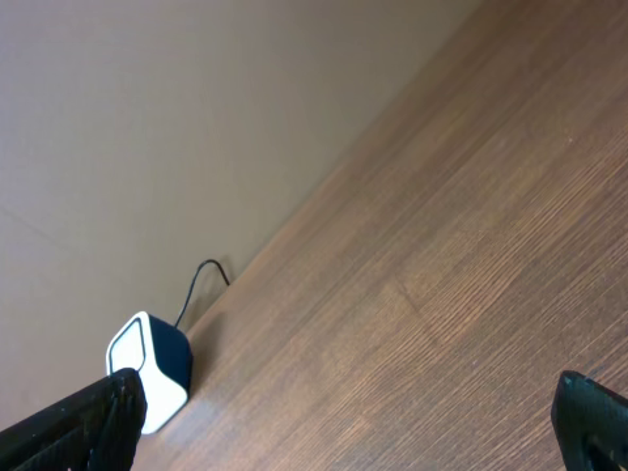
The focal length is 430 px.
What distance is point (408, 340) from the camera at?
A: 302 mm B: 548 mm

A

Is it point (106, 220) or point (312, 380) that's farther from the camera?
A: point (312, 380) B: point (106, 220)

B

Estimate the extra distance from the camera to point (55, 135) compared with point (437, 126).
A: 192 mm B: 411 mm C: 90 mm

C

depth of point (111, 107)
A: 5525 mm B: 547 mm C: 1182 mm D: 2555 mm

B

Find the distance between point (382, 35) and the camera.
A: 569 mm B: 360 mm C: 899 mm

A

